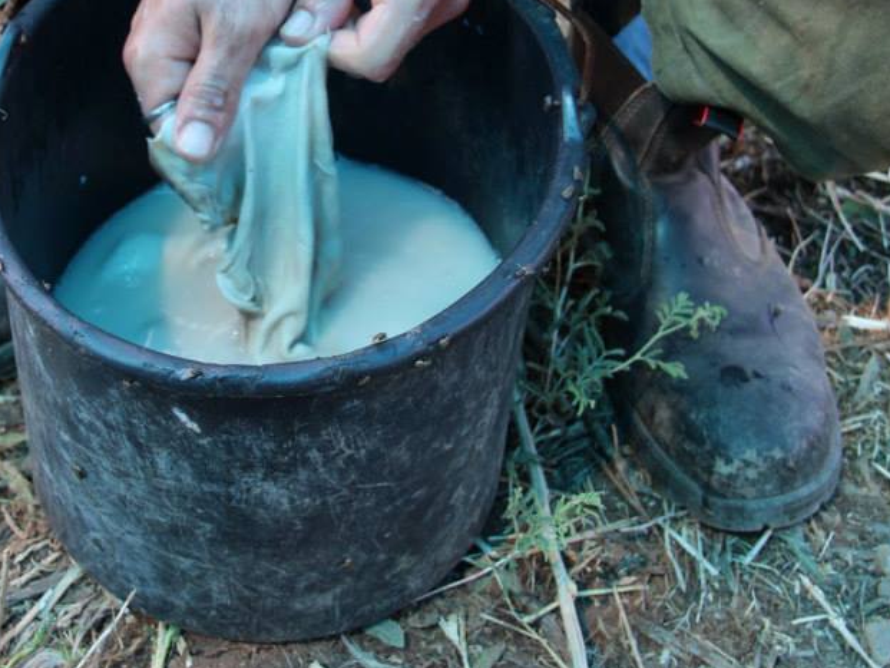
Operator: With the gripper opened to 20 cm, will the wet cloth at (271, 198) fit between the fingers? (Y/N)
Robot: Y
Operator: hey which is further back, the wet cloth at (271, 198) or the bucket rim
Tell me briefly.
Robot: Probably the wet cloth.
